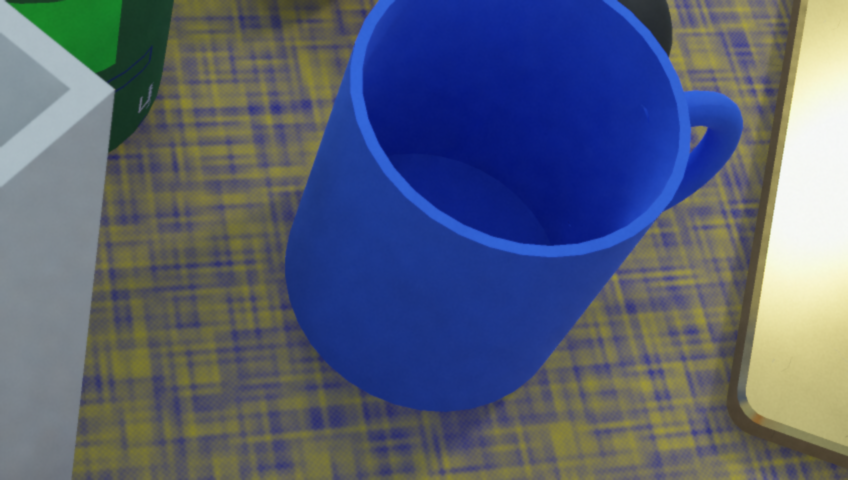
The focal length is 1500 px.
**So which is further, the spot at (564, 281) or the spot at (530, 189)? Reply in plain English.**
Comparing the spot at (530, 189) and the spot at (564, 281), the more distant object is the spot at (530, 189).

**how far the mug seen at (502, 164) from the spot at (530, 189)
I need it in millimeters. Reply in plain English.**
The 3D distance between the mug seen at (502, 164) and the spot at (530, 189) comes to 12 mm.

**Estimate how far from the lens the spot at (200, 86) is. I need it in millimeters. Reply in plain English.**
The spot at (200, 86) lies at roughly 480 mm from the camera.

